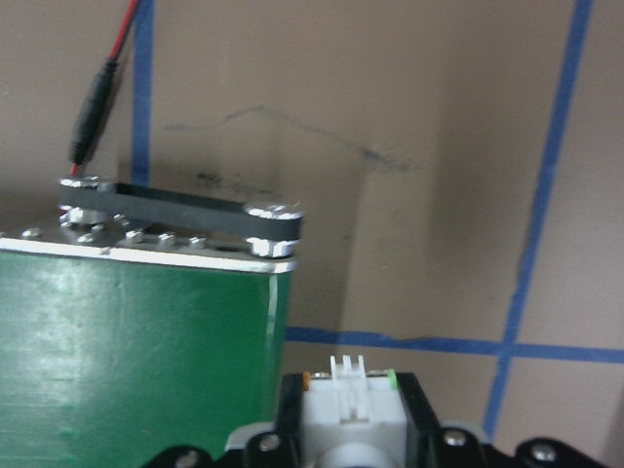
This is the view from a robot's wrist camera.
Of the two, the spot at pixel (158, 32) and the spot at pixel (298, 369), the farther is the spot at pixel (298, 369).
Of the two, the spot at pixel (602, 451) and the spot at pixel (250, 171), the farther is the spot at pixel (602, 451).
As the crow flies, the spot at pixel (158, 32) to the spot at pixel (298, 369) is twenty-two centimetres.
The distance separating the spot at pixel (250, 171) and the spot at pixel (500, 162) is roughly fifteen centimetres.
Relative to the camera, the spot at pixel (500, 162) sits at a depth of twenty-eight centimetres.
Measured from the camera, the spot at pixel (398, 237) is twenty-nine centimetres away.
